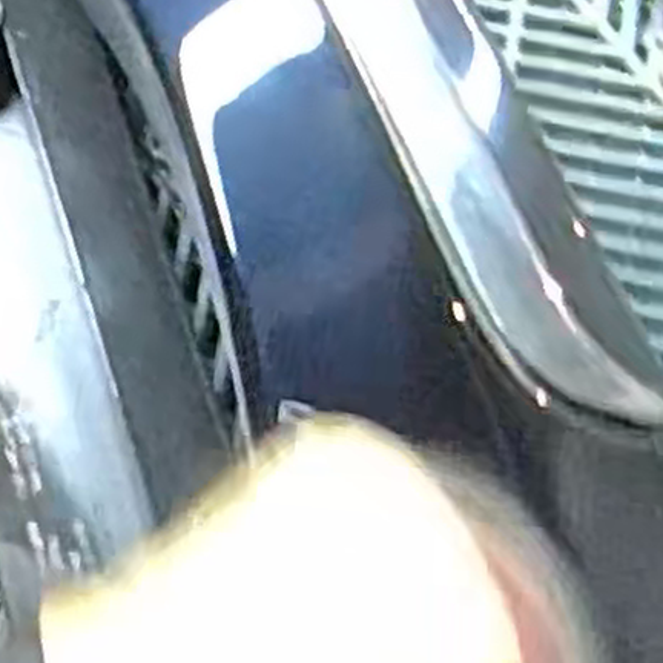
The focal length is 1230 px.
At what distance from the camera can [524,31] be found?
0.525 m

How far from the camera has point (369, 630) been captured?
20.8 cm

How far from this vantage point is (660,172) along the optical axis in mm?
506

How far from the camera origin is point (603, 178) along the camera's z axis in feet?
1.648

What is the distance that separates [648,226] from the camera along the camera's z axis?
0.498 meters

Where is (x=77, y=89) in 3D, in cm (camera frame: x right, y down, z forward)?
(-10.0, -9.5, 47.2)

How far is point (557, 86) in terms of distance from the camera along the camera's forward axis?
20.24 inches

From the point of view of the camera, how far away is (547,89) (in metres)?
0.514

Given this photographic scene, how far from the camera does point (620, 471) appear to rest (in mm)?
354

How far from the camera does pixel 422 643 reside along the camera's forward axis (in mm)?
206
